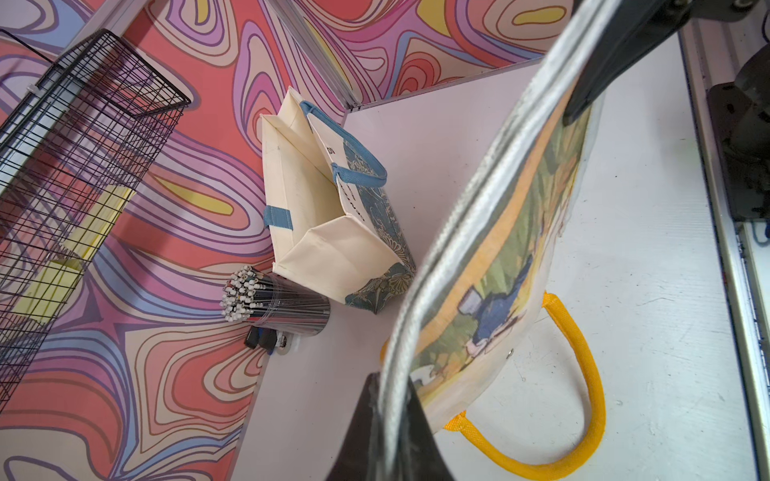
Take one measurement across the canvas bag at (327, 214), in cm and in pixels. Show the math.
Real size ≈ 37.7 cm
Edges: (289, 88), (356, 306)
Size in pixels = √((356 - 289)² + (306 - 88)²) = 228 px
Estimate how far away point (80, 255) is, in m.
0.27
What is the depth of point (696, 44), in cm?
42.9
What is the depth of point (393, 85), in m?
0.77
